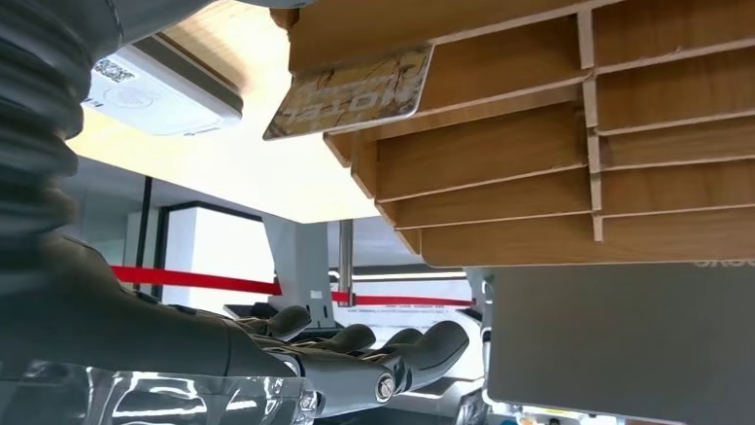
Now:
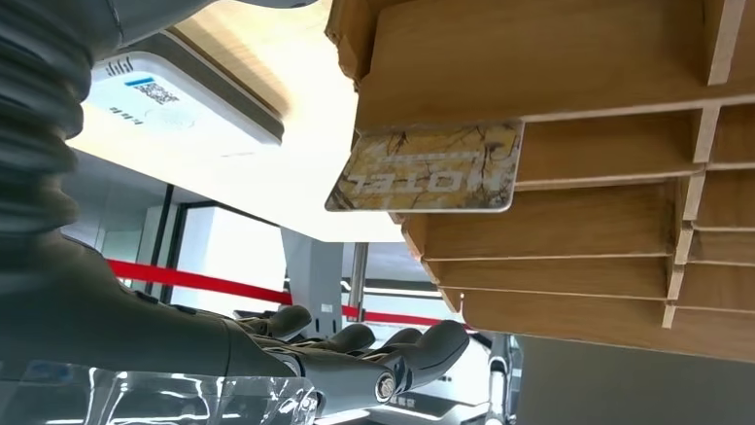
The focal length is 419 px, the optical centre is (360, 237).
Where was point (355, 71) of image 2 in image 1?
[286, 20]
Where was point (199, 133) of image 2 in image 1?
[160, 111]
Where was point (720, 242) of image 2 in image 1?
[626, 149]
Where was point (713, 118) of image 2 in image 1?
[588, 21]
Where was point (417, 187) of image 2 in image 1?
[340, 109]
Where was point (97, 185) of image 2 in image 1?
[74, 195]
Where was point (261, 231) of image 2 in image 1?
[246, 229]
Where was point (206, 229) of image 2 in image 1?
[190, 230]
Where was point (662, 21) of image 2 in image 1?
out of view
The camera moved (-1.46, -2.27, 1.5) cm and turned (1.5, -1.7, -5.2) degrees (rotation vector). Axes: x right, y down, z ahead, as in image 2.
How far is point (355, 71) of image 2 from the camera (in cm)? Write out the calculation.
Match in image 1: (286, 20)
Lens distortion: small
With the camera's turn undone = (286, 20) rotated by (-1.5, 1.7, 5.2) degrees = (319, 29)
Parallax in y = 29 - 71 = -42 px
Pixels from centre = 29 - 237 = -208 px
Depth = (focal length · move down - pixels from centre · move ahead) / parallax = (419 · (-2.27) - (-208) · 1.5) / (-42) = (-951.13 - (-312)) / (-42) = -639.13 / (-42) = 15.2 cm
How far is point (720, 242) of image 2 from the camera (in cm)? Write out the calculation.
Match in image 1: (626, 149)
Lens distortion: small
With the camera's turn undone = (626, 149) rotated by (-1.5, 1.7, 5.2) degrees = (649, 184)
Parallax in x = 649 - 720 = -71 px
Pixels from centre = 649 - 360 = 289 px
Depth = (focal length · move right - pixels from centre · move ahead) / parallax = (419 · (-1.46) - 289 · 1.5) / (-71) = (-611.74 - 433.5) / (-71) = -1045.24 / (-71) = 14.7 cm
